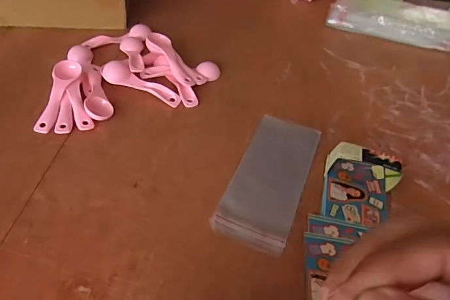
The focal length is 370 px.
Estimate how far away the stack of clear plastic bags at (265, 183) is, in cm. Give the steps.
Opposite edges: (283, 119), (243, 242)
Real size across the line of sight ≈ 13.8 cm
Apparent size = √((283 - 243)² + (242 - 119)²) = 129 px
Distance from the camera = focal length · real size / apparent size = 370 · 13.8 / 129 = 39.6 cm
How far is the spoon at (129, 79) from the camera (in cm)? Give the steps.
Opposite edges: (101, 68), (180, 98)
Real size across the line of sight ≈ 11.1 cm
Apparent size = √((180 - 101)² + (98 - 68)²) = 85 px
Distance from the camera = focal length · real size / apparent size = 370 · 11.1 / 85 = 48.3 cm
